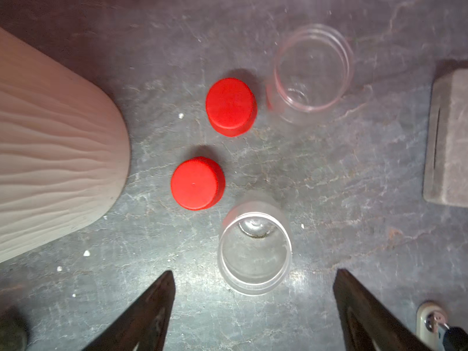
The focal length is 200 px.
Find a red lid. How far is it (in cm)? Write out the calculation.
Position in the image: (230, 100)
Edge pixels: (207, 114), (255, 99)
Size in pixels = √((255 − 207)² + (114 − 99)²) = 50 px
Real size ≈ 6.5 cm
Depth = focal length × real size / size in pixels = 200 × 6.5 / 50 = 26.0 cm
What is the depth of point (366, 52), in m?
0.281
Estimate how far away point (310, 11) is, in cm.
28.3
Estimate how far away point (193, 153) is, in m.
0.291
